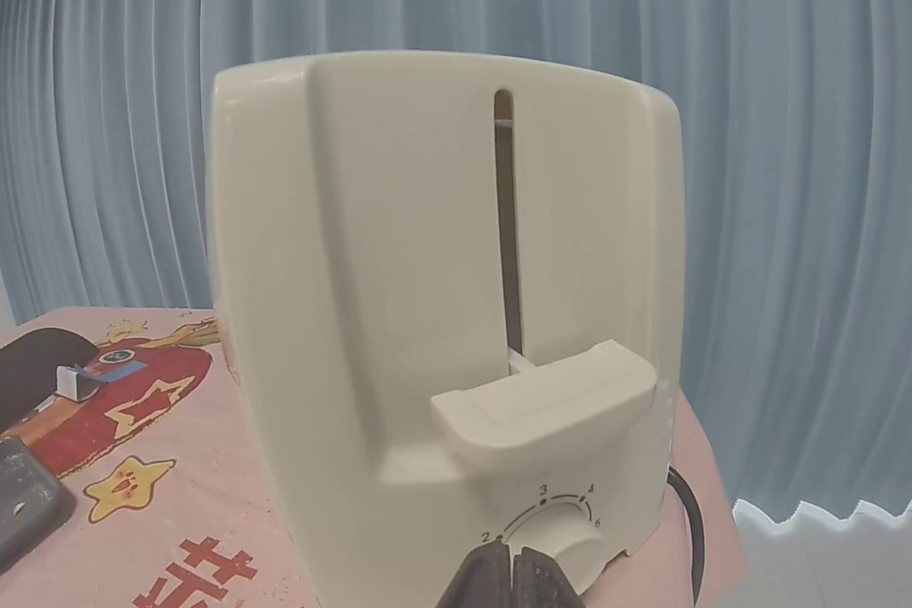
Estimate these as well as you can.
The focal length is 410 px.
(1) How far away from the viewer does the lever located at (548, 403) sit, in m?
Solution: 0.09 m
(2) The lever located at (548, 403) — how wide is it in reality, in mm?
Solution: 24 mm
